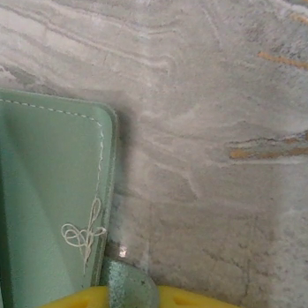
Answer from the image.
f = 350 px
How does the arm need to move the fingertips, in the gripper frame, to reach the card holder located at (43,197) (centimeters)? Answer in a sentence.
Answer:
Go 2.5 cm left, 2.3 cm up and 1.6 cm forward.
